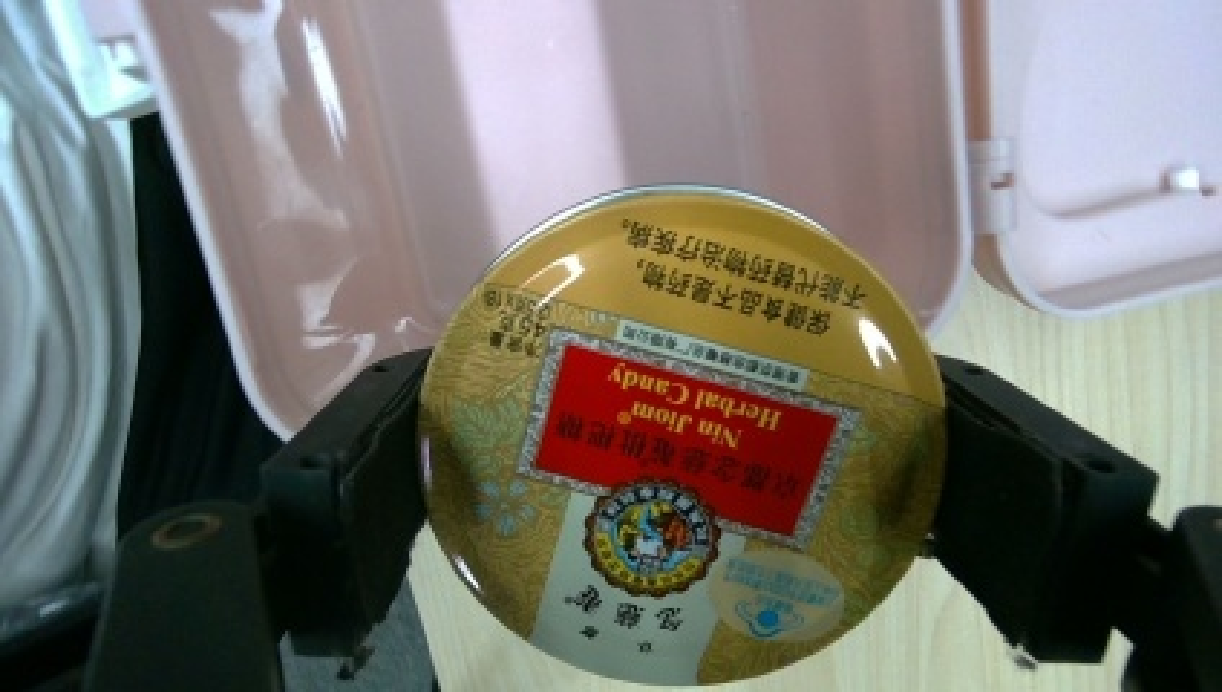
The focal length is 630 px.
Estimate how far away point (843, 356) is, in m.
0.068
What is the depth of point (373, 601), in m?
0.067
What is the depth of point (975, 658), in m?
0.308
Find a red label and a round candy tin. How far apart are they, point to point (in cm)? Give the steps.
Red label: at (644, 422), depth ≈ 7.0 cm
Round candy tin: at (684, 407), depth ≈ 6.9 cm
Offset in the image plane ≈ 0.5 cm
Depth offset = 7.0 - 6.9 = 0.1 cm
Total distance = sqrt(offset in the image plane^2 + depth offset^2) = sqrt(0.5^2 + 0.1^2) = 0.5 cm
